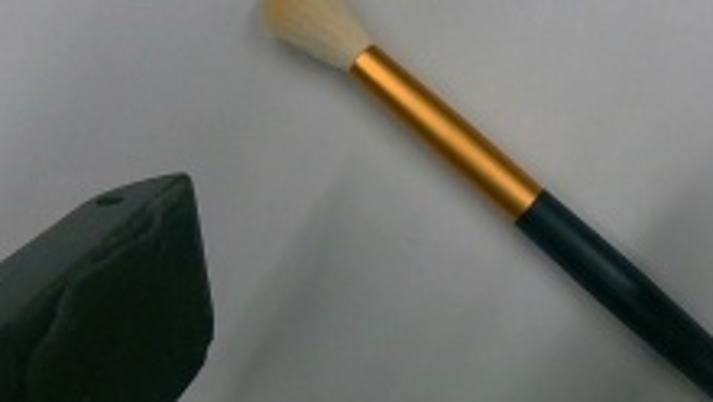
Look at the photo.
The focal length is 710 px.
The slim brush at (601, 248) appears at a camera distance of 110 mm.
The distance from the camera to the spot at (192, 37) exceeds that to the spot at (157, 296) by 39 mm.
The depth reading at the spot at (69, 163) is 125 mm.
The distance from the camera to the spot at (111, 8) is 125 mm.
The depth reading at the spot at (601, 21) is 115 mm.
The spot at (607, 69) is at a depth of 114 mm.
